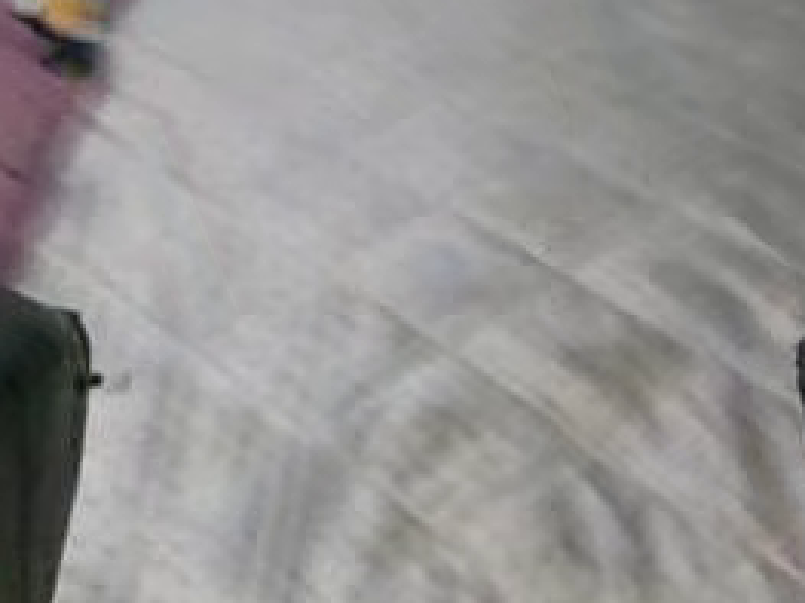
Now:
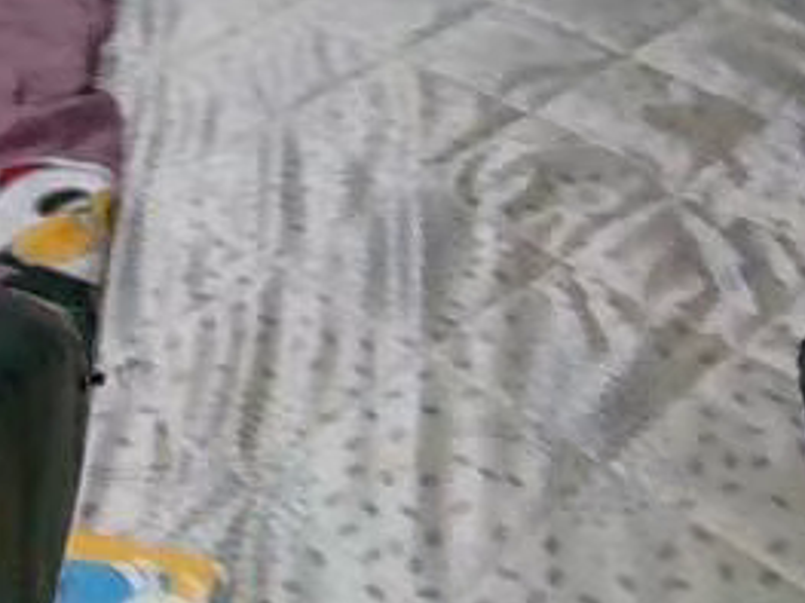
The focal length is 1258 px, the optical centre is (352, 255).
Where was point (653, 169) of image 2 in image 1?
[562, 423]
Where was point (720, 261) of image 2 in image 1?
[610, 548]
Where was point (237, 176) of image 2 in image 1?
[129, 416]
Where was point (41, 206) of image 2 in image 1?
out of view
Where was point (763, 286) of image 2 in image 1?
[650, 582]
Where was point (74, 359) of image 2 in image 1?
on the gripper
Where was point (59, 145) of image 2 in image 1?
out of view
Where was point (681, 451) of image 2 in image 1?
out of view
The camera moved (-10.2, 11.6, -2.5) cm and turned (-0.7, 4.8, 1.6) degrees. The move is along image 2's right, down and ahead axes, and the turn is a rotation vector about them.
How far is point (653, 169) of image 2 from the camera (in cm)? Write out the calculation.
In image 1: (562, 423)
Lens distortion: small
Corrected for the turn = (562, 423) rotated by (0.7, -4.8, -1.6) degrees = (459, 401)
Parallax in y = 401 - 169 = 232 px
Pixels from centre = 401 - 255 = 146 px
Depth = (focal length * move down - pixels from centre * move ahead) / parallax = (1258 * 11.6 - 146 * (-2.5)) / 232 = (14592.8 - (-365)) / 232 = 14957.8 / 232 = 64.5 cm
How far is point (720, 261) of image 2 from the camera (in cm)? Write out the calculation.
In image 1: (610, 548)
Lens distortion: small
Corrected for the turn = (610, 548) rotated by (0.7, -4.8, -1.6) degrees = (509, 522)
Parallax in y = 522 - 261 = 261 px
Pixels from centre = 522 - 255 = 267 px
Depth = (focal length * move down - pixels from centre * move ahead) / parallax = (1258 * 11.6 - 267 * (-2.5)) / 261 = (14592.8 - (-667.5)) / 261 = 15260.3 / 261 = 58.5 cm
